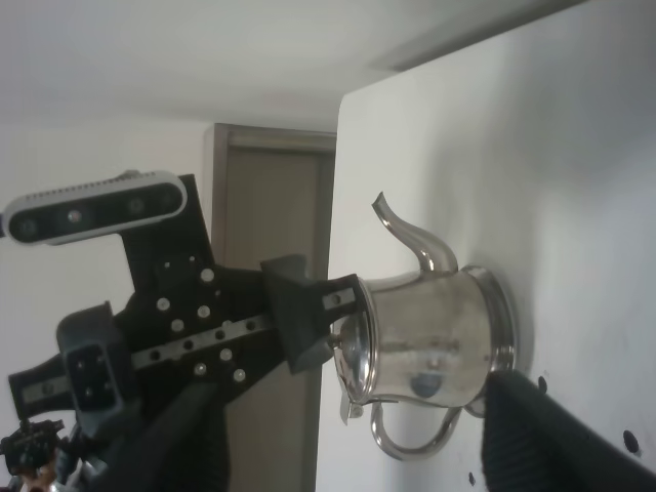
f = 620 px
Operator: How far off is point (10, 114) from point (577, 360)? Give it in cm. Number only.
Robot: 82.8
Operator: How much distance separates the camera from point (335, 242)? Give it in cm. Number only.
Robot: 80.6
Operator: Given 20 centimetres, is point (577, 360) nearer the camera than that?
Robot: Nope
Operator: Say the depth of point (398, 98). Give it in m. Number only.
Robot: 0.609
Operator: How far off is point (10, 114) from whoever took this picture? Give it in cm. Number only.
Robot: 87.9
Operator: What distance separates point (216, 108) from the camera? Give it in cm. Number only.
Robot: 81.1
